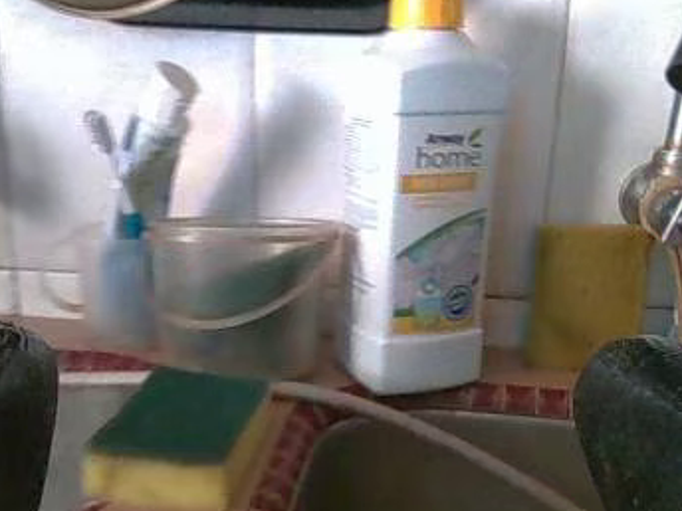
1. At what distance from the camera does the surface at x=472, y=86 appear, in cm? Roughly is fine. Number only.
43
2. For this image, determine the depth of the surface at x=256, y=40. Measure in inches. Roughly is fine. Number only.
21
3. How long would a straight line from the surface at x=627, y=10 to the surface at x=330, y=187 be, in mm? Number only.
200
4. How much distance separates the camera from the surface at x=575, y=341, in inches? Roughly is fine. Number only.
20
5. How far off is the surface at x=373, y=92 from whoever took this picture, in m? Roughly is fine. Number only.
0.44
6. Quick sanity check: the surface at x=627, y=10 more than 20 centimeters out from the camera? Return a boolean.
true
